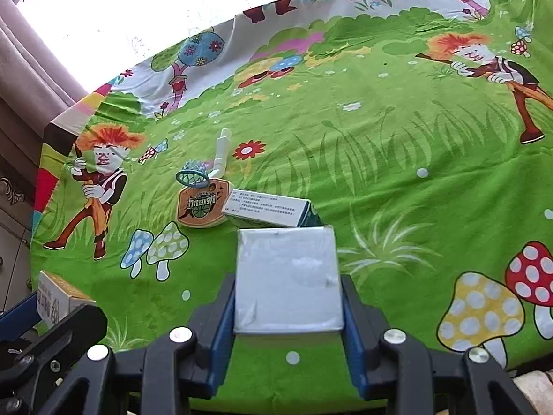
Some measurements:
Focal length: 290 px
**Question:** quick one: does the plain white box at (287, 280) move right or left to get to the silver box at (60, 296)?
(a) left
(b) right
**Answer:** a

**Question:** Is the width of the plain white box at (287, 280) smaller than 6 cm?
(a) No
(b) Yes
**Answer:** b

